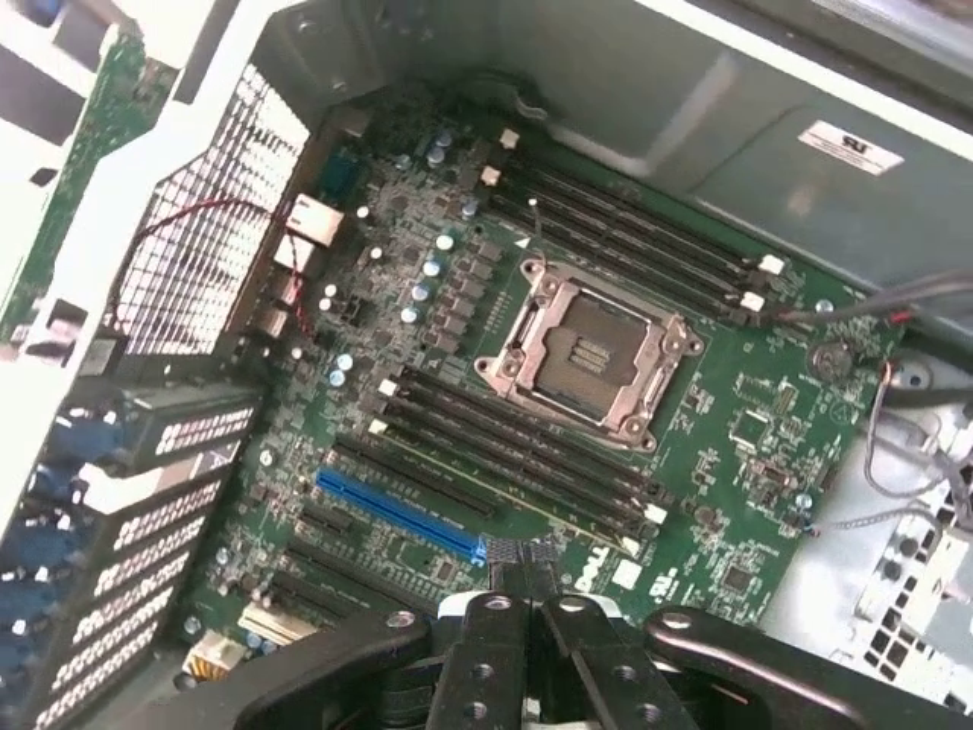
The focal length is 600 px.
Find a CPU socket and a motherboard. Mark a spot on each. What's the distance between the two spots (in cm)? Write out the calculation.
CPU socket: at (589, 358), depth ≈ 31.0 cm
Motherboard: at (535, 350), depth ≈ 30.6 cm
Difference across the image ≈ 2.8 cm
Depth difference = 31.0 - 30.6 = 0.4 cm
Distance = √(difference across the image² + depth difference²) = √(2.8² + 0.4²) = 2.8 cm
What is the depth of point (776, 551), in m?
0.314
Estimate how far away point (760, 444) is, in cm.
31.2
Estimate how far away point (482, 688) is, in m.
0.078
